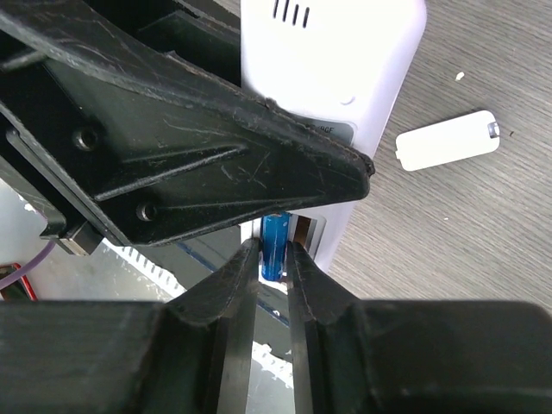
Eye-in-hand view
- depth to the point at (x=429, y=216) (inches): 10
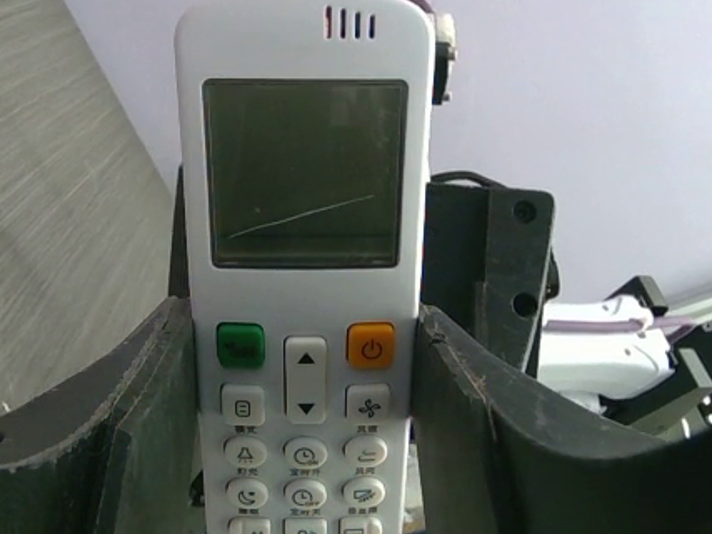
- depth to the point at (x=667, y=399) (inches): 18
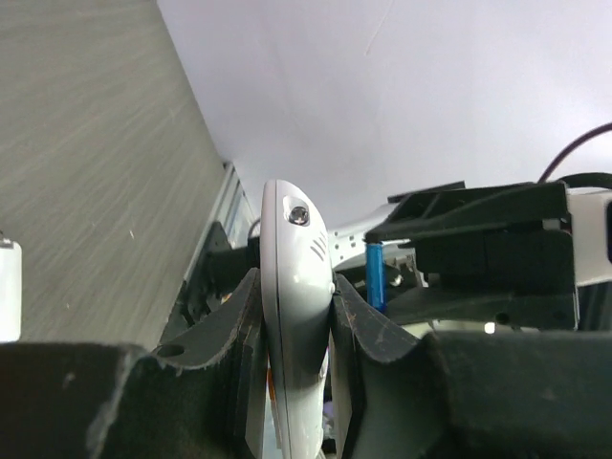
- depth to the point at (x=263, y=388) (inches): 4
